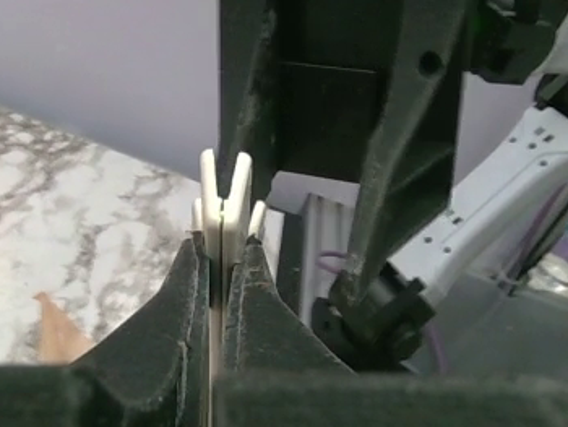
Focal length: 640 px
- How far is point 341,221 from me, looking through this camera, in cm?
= 87.4
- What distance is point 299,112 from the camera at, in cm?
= 26.0
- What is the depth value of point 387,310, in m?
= 0.553
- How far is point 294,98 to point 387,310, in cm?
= 33.4
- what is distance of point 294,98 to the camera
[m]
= 0.257
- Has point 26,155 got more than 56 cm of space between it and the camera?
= yes
